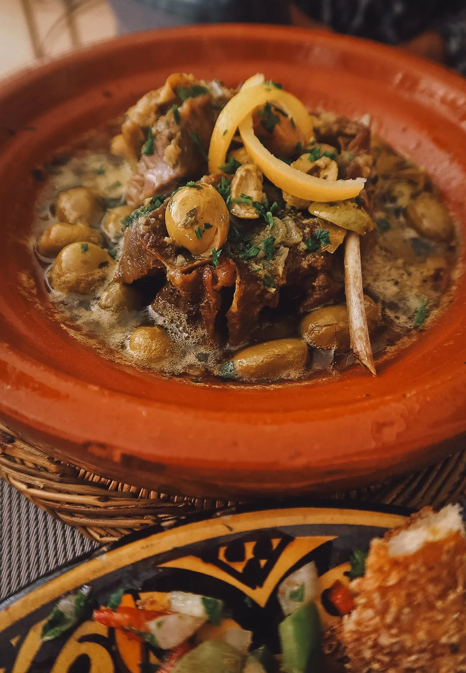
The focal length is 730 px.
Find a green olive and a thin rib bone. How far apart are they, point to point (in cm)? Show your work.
Green olive: at (334, 325), depth ≈ 23.5 cm
Thin rib bone: at (357, 303), depth ≈ 23.4 cm
Difference in the image plane ≈ 1.0 cm
Depth difference = 23.5 − 23.4 = 0.1 cm
Straight-line distance = √(difference in the image plane² + depth difference²) = √(1.0² + 0.1²) = 1.0 cm
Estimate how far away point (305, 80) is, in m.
0.32
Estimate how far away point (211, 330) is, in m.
0.24
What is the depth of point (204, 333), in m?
0.24
